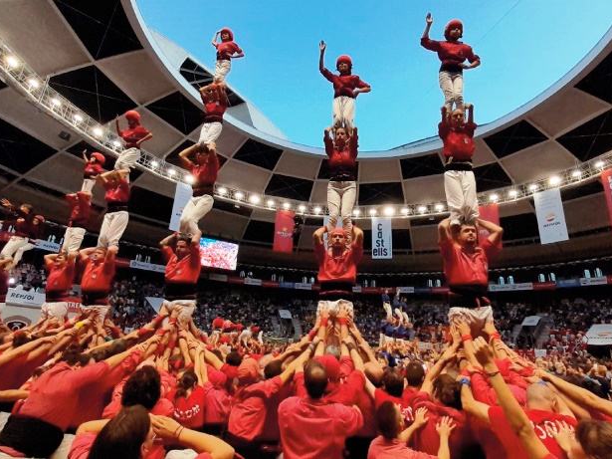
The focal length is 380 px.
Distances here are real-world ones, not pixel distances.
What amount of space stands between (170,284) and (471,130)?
14.7 ft

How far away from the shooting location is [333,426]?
2141mm

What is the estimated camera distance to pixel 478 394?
2316 mm

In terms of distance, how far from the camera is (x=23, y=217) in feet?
28.8

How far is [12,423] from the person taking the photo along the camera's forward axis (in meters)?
2.61

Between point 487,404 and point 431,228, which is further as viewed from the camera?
point 431,228

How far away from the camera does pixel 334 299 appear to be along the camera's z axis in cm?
442

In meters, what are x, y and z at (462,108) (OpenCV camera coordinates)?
(1.97, -1.52, 4.64)

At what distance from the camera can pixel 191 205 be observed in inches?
219

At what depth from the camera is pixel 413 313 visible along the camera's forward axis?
25957mm

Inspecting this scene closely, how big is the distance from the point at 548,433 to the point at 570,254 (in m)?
24.8

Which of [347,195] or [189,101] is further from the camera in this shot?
[189,101]

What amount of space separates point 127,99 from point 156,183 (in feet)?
17.8

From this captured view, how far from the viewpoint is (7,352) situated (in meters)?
3.21

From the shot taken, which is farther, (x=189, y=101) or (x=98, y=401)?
(x=189, y=101)

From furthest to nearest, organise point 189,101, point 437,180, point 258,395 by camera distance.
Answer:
point 437,180 → point 189,101 → point 258,395

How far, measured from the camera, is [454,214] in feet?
14.1

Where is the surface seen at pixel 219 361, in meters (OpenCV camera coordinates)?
(-0.94, 1.46, 4.27)

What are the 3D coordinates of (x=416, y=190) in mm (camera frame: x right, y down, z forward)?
(6339, -2215, 21180)

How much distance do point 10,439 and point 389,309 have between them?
38.6 feet

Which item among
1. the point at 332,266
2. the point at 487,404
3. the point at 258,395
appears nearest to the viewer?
the point at 487,404

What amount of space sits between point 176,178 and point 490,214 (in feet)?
44.9

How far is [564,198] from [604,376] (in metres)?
17.1
